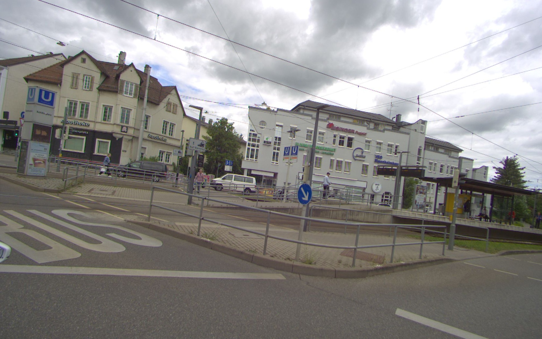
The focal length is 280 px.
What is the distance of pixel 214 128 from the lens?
4531 centimetres

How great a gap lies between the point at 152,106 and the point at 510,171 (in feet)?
302

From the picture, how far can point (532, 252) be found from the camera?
13.1 metres

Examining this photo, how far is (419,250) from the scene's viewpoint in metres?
9.04

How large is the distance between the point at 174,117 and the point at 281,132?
50.7 ft

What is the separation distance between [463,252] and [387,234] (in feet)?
9.72

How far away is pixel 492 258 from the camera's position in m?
9.84

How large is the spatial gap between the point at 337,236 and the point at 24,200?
942 cm

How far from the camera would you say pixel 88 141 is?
32062 mm

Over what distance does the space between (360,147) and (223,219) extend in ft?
105

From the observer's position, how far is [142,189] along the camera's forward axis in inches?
613

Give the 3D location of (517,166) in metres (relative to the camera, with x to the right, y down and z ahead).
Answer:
(68.33, -2.74, 77.77)

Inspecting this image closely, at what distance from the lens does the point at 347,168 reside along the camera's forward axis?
1490 inches

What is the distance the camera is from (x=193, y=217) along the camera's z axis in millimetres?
9170

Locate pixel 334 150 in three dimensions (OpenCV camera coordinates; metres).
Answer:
(8.39, -3.43, 37.25)

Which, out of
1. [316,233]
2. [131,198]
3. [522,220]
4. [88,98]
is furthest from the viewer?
[522,220]

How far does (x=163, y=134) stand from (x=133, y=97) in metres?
6.38

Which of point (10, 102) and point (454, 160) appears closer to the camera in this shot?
point (10, 102)

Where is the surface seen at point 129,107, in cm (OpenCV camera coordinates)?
(-1668, -785, 3269)

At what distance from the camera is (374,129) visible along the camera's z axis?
126 feet

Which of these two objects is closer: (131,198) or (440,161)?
(131,198)

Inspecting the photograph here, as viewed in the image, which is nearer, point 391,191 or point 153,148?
point 153,148

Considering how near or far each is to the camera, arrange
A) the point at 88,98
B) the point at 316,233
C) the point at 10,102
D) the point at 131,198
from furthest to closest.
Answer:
the point at 10,102
the point at 88,98
the point at 131,198
the point at 316,233
